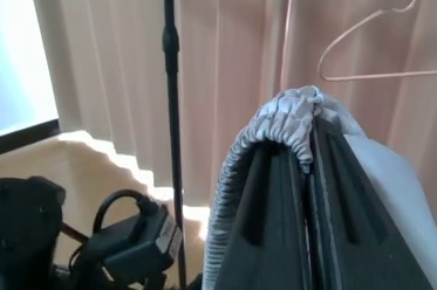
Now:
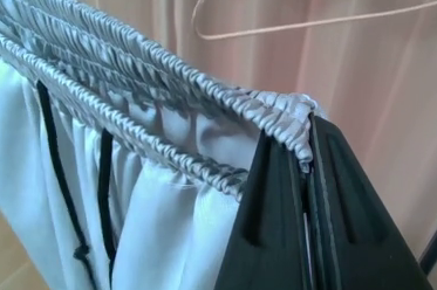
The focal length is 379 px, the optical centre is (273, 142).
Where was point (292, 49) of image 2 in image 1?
[385, 104]
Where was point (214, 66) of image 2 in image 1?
hidden
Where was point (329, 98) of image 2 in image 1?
[421, 150]
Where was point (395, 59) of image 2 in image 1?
out of view
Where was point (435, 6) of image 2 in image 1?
out of view
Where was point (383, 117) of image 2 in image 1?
out of view
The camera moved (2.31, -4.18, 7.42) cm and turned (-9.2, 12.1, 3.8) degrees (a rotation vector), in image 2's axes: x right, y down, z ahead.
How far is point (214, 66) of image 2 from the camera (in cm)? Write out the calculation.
In image 1: hidden, so can't triangulate
Depth by eye ≈ 83.8 cm
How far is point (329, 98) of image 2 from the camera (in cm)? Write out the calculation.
In image 1: (421, 150)
Lens distortion: small
Without the rotation = (421, 150) rotated by (9.2, -12.1, -3.8) degrees = (334, 83)
Shift in y = 83 − 98 = -15 px
Pixels from centre = 83 − 142 = -59 px
Depth = (focal length × move down − pixels from centre × move ahead) ÷ shift = (379 × (-4.18) − (-59) × 7.42) ÷ (-15) = (-1584.22 − (-437.78)) ÷ (-15) = -1146.44 ÷ (-15) = 76.4 cm
